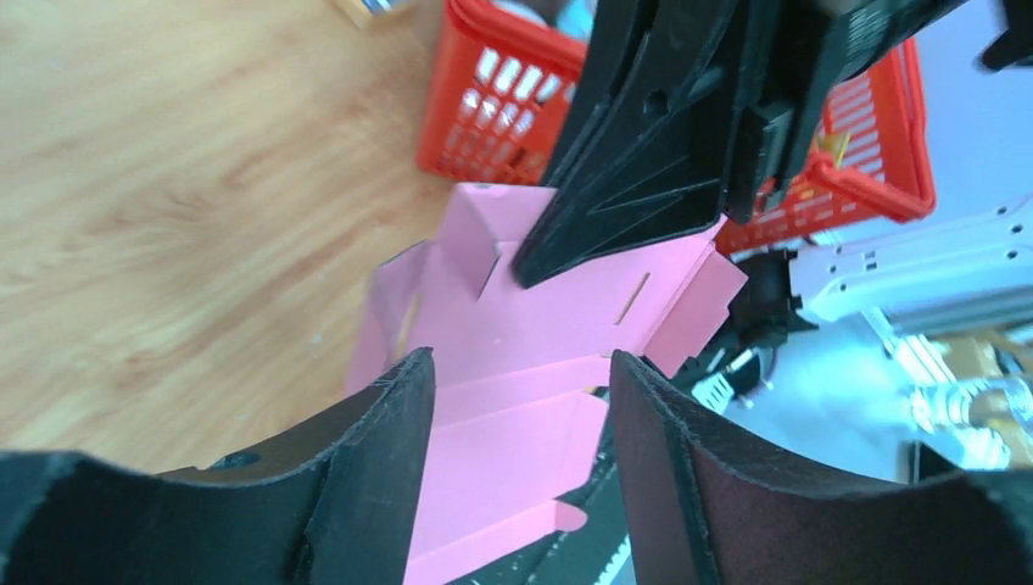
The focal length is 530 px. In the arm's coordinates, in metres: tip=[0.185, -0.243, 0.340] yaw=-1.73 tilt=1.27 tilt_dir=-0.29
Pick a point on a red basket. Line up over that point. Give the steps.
Red basket: pixel (503, 128)
Where the gripper would land: (365, 443)
Error right in the picture ≈ 0.065 m
Error up in the picture ≈ 0.238 m
Picture right, in the arm's axes = (cos(yaw), sin(yaw)) = (cos(-1.73), sin(-1.73)) = (-0.159, -0.987)
Picture up, in the arm's axes = (-sin(yaw), cos(yaw)) = (0.987, -0.159)
Move = error right * picture right + error up * picture up = 0.065 * (-0.159, -0.987) + 0.238 * (0.987, -0.159) = (0.225, -0.102) m
Goal = tip + move = (0.185, -0.243) + (0.225, -0.102) = (0.410, -0.345) m
Distance to move = sqrt(0.225^2 + (-0.102)^2) = 0.247 m
Lined up already (within 0.02 m)? 0.247 >= 0.02, so no
